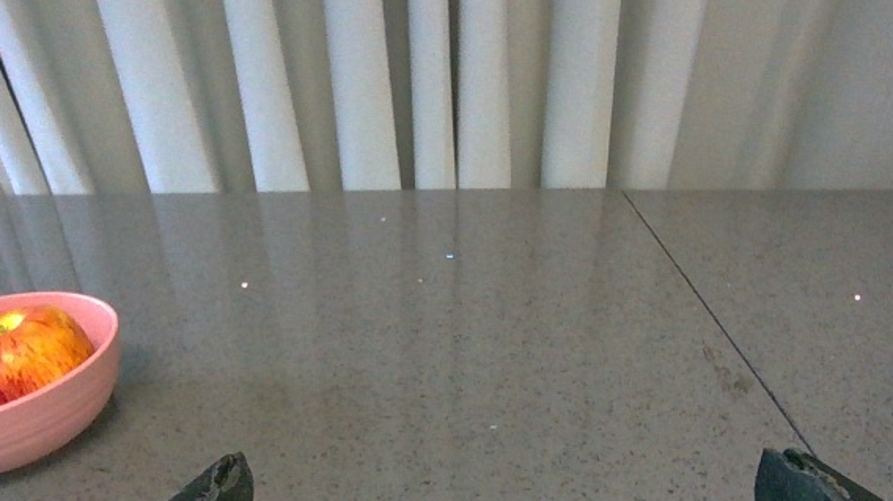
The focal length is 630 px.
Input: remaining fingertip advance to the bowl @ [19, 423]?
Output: Looks like 15.1 centimetres.
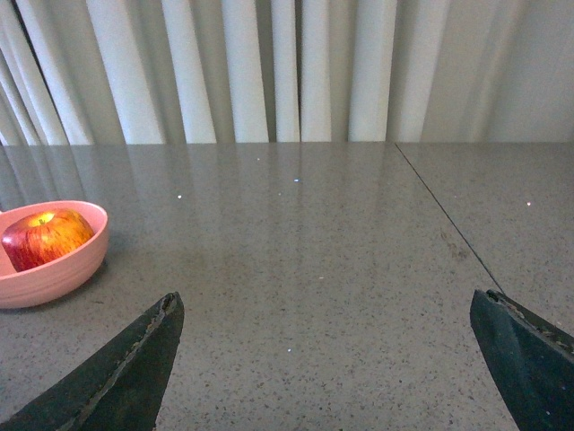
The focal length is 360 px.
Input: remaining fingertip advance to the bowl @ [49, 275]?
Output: Looks like 15.0 centimetres.
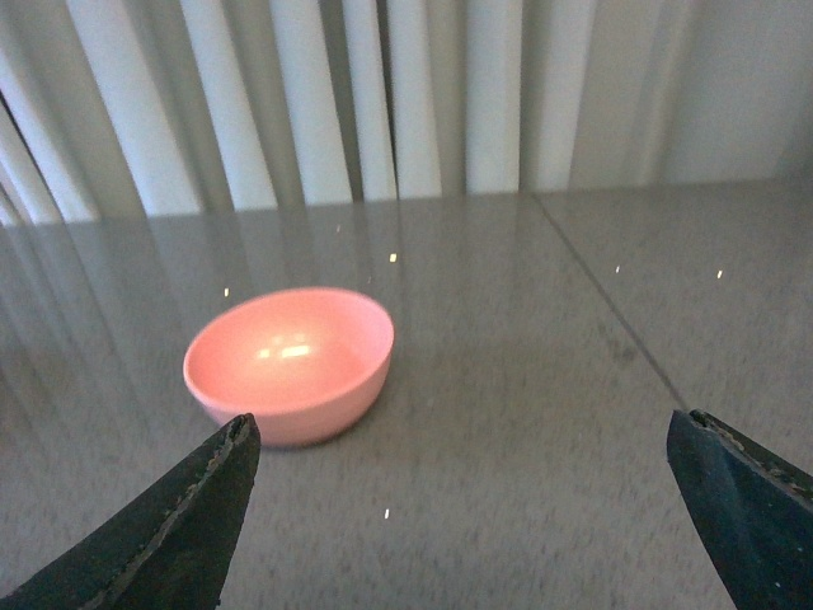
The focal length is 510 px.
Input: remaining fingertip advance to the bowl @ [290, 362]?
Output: Looks like 23.9 centimetres.
